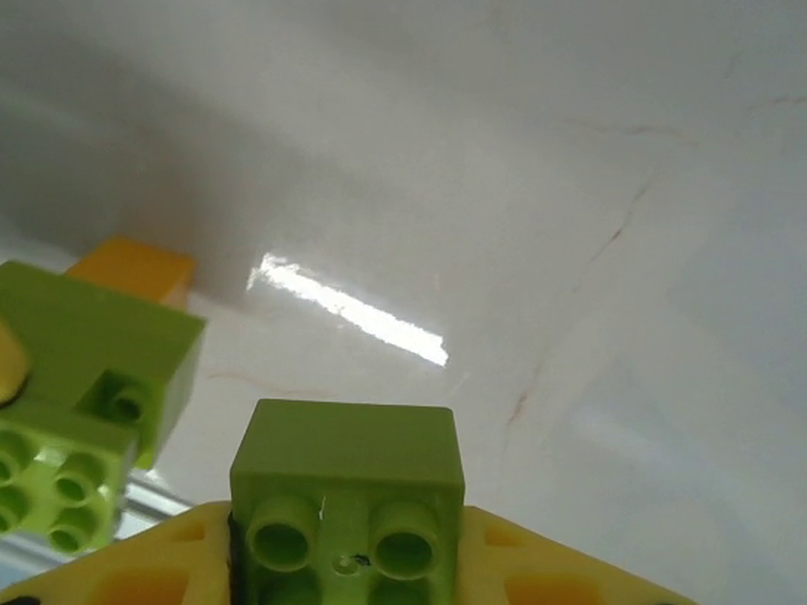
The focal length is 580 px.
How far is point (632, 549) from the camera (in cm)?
26.1
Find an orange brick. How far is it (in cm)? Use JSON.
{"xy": [136, 270], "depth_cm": 19.6}
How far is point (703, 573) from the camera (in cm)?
26.4
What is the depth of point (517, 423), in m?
0.23
